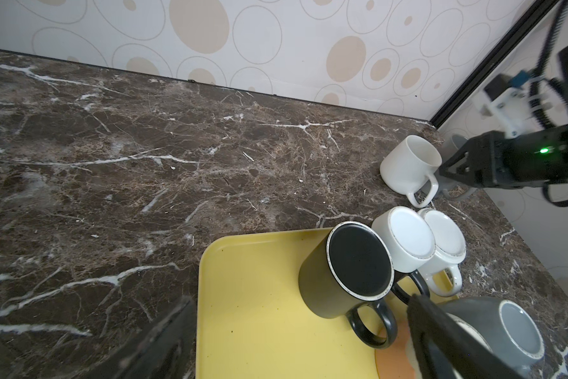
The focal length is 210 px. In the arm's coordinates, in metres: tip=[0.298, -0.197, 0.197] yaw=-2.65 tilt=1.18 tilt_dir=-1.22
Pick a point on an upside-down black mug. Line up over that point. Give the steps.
Upside-down black mug: at (359, 261)
Going straight down, the gripper lands at: (244, 353)
Gap right in the image ≈ 0.095 m
Gap up in the image ≈ 0.067 m
Image right, in the arm's axes = (cos(yaw), sin(yaw)) = (cos(-2.65), sin(-2.65)) = (-0.882, -0.472)
Image up, in the arm's axes = (-sin(yaw), cos(yaw)) = (0.472, -0.882)
Move = gap right × image right + gap up × image up = 0.095 × (-0.882, -0.472) + 0.067 × (0.472, -0.882) = (-0.052, -0.104) m
Target = tip + move = (0.298, -0.197) + (-0.052, -0.104) = (0.246, -0.301) m
Length of the move = √((-0.052)² + (-0.104)²) = 0.116 m
Lined up already (within 0.02 m)? 0.116 ≥ 0.02, so no
